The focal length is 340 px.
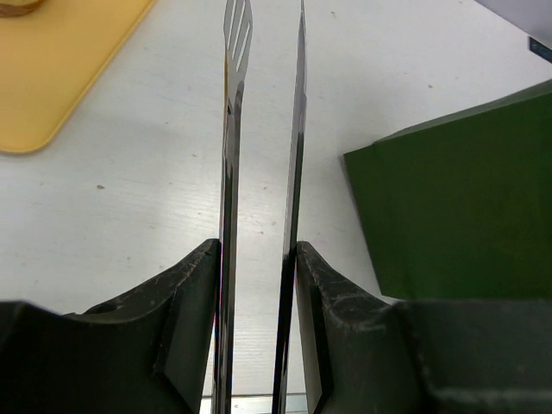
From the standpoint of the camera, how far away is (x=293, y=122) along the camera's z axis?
448 millimetres

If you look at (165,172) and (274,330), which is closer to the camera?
(165,172)

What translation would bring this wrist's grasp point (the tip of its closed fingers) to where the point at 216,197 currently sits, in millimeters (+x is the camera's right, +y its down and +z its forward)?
(-57, -32, 252)

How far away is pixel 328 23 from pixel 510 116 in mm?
312

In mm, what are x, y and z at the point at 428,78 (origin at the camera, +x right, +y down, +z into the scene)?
(270, -225, 571)

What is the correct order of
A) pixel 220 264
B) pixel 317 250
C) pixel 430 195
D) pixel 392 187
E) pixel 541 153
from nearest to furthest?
pixel 220 264 → pixel 541 153 → pixel 430 195 → pixel 392 187 → pixel 317 250

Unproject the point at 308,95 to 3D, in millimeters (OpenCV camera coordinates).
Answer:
(54, -159, 468)

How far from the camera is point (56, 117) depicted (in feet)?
1.117

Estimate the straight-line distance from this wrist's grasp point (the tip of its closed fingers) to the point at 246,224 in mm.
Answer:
264

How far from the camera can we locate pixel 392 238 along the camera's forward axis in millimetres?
431

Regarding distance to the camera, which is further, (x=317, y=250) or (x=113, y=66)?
(x=317, y=250)

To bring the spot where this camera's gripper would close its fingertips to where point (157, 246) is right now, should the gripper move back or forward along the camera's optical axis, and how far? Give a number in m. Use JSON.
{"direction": "forward", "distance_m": 0.219}

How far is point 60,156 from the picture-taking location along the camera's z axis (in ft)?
1.118

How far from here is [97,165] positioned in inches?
13.91

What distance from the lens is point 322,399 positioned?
0.077 metres

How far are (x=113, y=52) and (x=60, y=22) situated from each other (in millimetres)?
56

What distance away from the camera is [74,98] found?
1.145 feet

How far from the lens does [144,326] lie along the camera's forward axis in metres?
0.062

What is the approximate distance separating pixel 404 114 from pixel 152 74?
383mm

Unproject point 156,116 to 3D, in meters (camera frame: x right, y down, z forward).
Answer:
(-0.128, -0.106, 0.383)

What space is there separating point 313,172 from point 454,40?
0.408 meters

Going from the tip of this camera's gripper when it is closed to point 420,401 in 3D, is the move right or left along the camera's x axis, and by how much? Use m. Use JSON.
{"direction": "right", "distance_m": 0.020}

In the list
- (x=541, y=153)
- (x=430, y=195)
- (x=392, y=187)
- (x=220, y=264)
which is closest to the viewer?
(x=220, y=264)

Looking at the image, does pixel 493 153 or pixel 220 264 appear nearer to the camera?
pixel 220 264

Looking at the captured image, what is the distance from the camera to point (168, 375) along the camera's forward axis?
75 millimetres

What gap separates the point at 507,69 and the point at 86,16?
74.3 cm

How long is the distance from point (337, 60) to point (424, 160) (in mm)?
224
